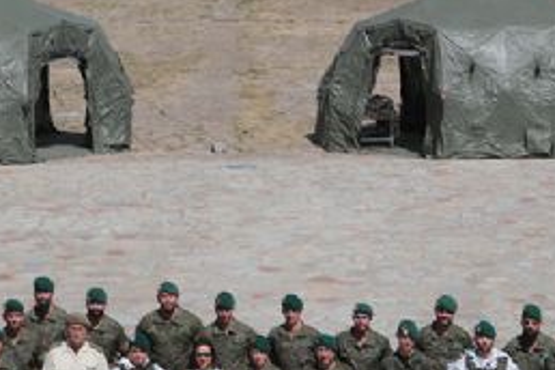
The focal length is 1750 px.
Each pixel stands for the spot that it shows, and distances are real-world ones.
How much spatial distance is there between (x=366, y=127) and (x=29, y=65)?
18.0ft

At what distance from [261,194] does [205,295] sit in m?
5.30

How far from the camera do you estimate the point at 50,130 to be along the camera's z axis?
27.3m

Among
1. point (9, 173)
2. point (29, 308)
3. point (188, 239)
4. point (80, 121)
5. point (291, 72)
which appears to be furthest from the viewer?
point (291, 72)

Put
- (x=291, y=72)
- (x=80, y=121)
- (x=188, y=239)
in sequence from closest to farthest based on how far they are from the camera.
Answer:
(x=188, y=239) → (x=80, y=121) → (x=291, y=72)

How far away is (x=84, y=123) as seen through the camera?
28.5 m

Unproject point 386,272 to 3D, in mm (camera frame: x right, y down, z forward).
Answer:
(1123, 904, 18275)

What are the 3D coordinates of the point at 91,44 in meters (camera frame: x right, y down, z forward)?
(-2.72, -2.06, 25.50)

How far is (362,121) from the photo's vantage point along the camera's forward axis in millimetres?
26291

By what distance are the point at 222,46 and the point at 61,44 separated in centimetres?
1303

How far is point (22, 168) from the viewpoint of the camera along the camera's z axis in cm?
2437

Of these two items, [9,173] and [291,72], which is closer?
[9,173]

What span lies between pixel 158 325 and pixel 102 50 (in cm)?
1359

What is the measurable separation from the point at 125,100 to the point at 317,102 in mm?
4207

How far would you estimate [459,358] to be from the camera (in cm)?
1193

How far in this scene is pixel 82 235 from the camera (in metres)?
20.0

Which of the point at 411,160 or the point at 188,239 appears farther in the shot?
the point at 411,160

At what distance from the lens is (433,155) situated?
25.1 m

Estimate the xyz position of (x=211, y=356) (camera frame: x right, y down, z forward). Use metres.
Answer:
(-0.45, 1.16, 11.91)

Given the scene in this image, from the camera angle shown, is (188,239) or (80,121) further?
(80,121)

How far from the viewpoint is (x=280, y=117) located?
28.8 m

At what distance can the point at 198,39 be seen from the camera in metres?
39.4

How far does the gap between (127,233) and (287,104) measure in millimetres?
10363
